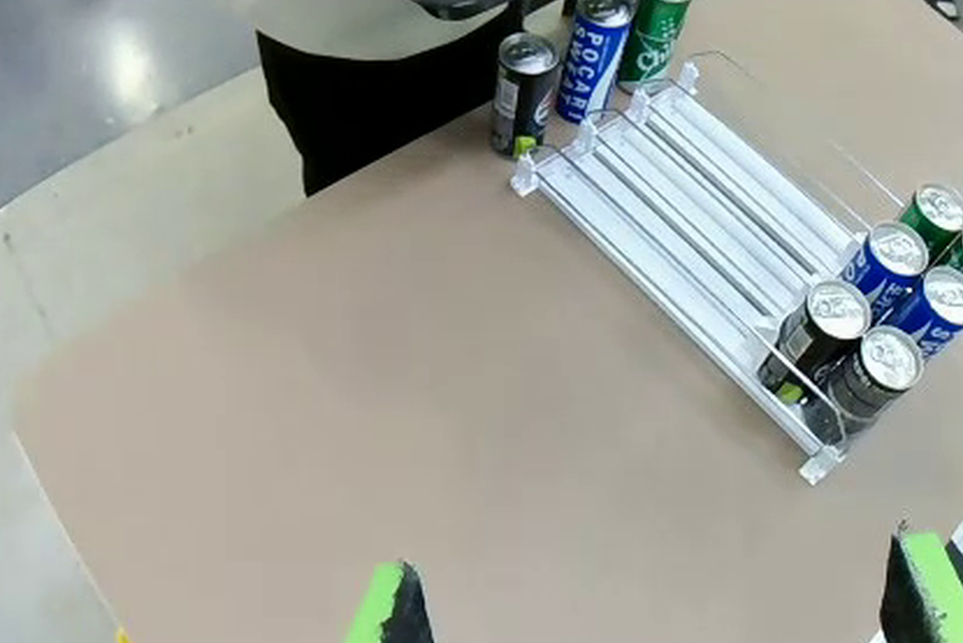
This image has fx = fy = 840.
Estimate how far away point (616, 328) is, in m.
0.707
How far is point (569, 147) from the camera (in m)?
0.786
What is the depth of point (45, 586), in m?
1.241
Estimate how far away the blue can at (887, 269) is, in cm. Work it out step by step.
Real size ≈ 5.3 cm
Edge pixels: (859, 243), (908, 289)
Size in the image = √((908 − 859)² + (289 − 243)²) = 67 px
Depth = focal length × real size ÷ size in the image = 840 × 5.3 ÷ 67 = 66.4 cm
